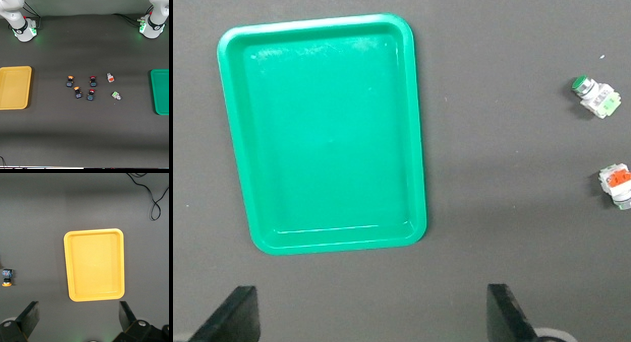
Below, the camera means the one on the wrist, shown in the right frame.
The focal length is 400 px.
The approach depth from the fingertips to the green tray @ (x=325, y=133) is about 17 inches.
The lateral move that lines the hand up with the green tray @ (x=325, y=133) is 4 inches left.
